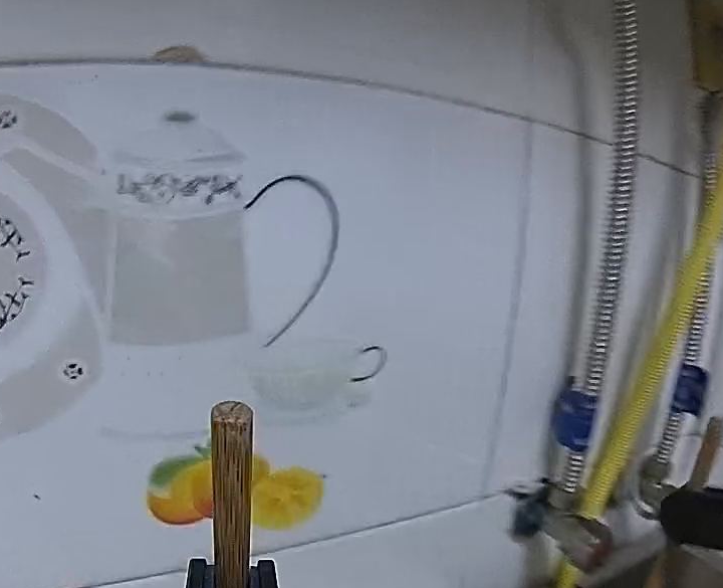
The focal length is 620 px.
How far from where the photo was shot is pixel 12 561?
23.9 cm

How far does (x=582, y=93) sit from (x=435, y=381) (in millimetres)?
222

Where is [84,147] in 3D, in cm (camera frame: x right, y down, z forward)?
(-11.0, -6.5, 23.3)

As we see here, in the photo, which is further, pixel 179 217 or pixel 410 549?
pixel 410 549

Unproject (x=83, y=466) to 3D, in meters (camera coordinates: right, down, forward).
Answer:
(-0.126, 0.077, 0.254)

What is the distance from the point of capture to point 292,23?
0.899 feet

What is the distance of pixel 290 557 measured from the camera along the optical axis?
329mm

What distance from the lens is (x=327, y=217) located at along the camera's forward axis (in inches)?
11.85

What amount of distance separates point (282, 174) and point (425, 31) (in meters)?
0.118

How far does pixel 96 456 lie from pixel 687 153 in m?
0.505

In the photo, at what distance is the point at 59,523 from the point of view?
0.250 metres

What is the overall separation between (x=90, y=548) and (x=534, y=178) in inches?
13.02

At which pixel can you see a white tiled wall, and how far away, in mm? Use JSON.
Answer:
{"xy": [327, 24], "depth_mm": 284}

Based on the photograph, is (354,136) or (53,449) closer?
(53,449)

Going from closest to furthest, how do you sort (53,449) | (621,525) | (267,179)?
(53,449), (267,179), (621,525)

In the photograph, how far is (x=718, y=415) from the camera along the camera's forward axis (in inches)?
22.08

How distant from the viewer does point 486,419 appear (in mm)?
392

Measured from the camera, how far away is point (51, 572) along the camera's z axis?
251 mm

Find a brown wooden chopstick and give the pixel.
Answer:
(231, 497)
